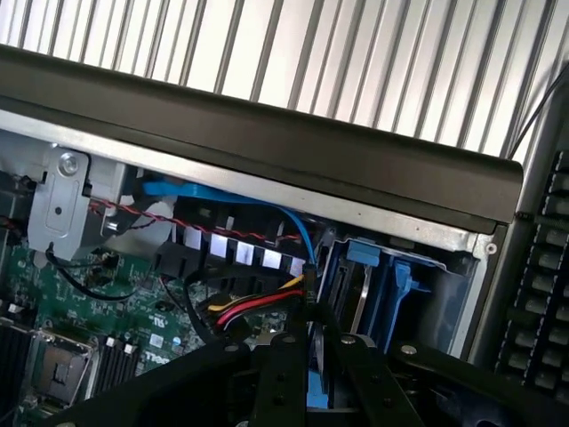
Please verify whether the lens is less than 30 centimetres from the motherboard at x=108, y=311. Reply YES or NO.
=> NO
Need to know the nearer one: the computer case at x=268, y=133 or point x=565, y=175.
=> computer case at x=268, y=133
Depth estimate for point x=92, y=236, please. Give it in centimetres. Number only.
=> 28.6
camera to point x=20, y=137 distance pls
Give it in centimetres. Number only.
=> 28.0
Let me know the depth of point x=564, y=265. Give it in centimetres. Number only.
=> 28.0
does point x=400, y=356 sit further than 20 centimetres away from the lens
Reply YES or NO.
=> NO
